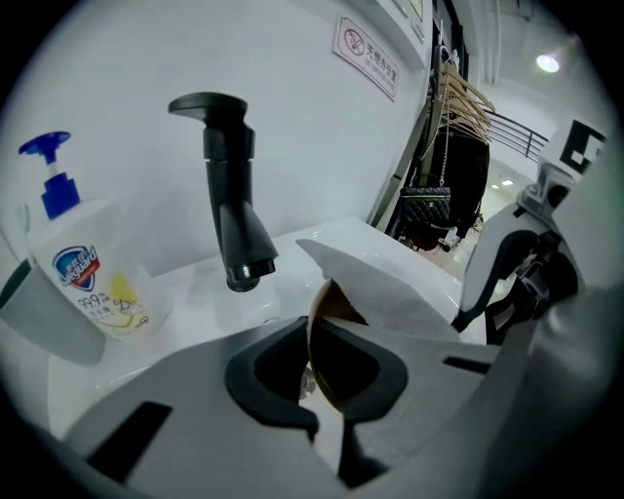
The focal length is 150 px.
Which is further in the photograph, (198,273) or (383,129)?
(383,129)

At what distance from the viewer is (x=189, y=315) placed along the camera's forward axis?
0.14 metres

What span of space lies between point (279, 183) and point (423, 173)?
0.51 m

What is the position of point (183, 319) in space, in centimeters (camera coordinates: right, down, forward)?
(-14.8, 8.4, 13.0)

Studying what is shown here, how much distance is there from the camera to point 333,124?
0.24 meters

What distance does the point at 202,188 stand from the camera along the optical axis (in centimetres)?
17.2

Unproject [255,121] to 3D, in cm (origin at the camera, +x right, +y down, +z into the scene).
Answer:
(-8.0, -18.3, 16.8)

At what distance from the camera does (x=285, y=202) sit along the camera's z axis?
27.5 cm

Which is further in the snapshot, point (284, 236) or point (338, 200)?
point (338, 200)

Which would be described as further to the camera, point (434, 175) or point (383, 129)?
point (434, 175)

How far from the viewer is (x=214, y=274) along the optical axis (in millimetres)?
188

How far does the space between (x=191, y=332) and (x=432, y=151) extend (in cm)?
75.4

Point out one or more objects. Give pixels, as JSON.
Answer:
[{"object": "bowl", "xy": [338, 304]}, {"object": "cloth", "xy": [395, 287]}]

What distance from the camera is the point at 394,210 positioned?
538 millimetres

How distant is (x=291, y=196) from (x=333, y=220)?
0.495ft

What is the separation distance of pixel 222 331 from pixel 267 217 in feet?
0.66

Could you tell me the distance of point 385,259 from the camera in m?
0.30

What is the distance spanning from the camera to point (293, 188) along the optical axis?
0.891 ft
